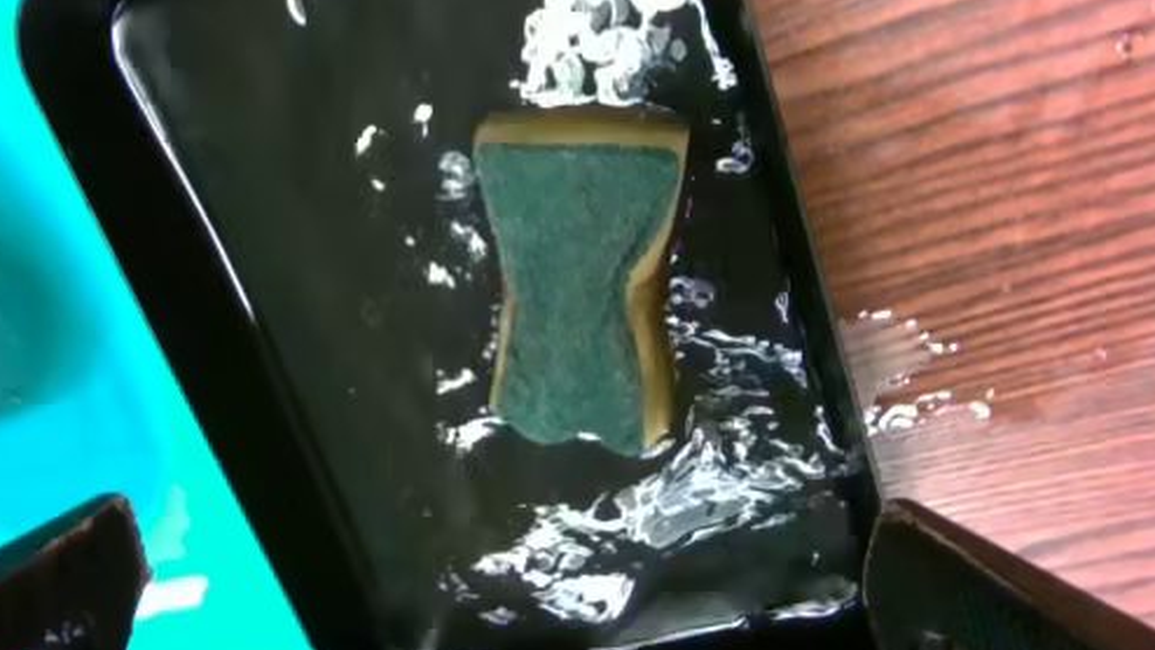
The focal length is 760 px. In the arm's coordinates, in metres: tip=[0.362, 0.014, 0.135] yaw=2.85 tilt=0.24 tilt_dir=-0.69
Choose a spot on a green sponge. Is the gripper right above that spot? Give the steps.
Green sponge: pixel (578, 167)
Going straight down, the gripper lands at: (597, 258)
Offset right in the image ~ -0.006 m
Offset up in the image ~ 0.023 m
Image right, in the arm's axes = (cos(yaw), sin(yaw)) = (cos(2.85), sin(2.85)) = (-0.958, 0.287)
Image up, in the arm's axes = (-sin(yaw), cos(yaw)) = (-0.287, -0.958)
Move = offset right * image right + offset up * image up = -0.006 * (-0.958, 0.287) + 0.023 * (-0.287, -0.958) = (-0.001, -0.024) m
Goal = tip + move = (0.362, 0.014) + (-0.001, -0.024) = (0.361, -0.010) m
Distance to move = sqrt((-0.001)**2 + (-0.024)**2) = 0.024 m
Lined up (within 0.02 m)? 0.024 >= 0.02, so no
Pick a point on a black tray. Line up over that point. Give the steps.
Black tray: pixel (183, 50)
Going straight down, the gripper lands at: (597, 258)
Offset right in the image ~ -0.133 m
Offset up in the image ~ 0.049 m
Image right, in the arm's axes = (cos(yaw), sin(yaw)) = (cos(2.85), sin(2.85)) = (-0.958, 0.287)
Image up, in the arm's axes = (-sin(yaw), cos(yaw)) = (-0.287, -0.958)
Move = offset right * image right + offset up * image up = -0.133 * (-0.958, 0.287) + 0.049 * (-0.287, -0.958) = (0.113, -0.085) m
Goal = tip + move = (0.362, 0.014) + (0.113, -0.085) = (0.475, -0.071) m
Distance to move = sqrt(0.113**2 + (-0.085)**2) = 0.141 m
Lined up before moving (within 0.02 m)? 0.141 >= 0.02, so no
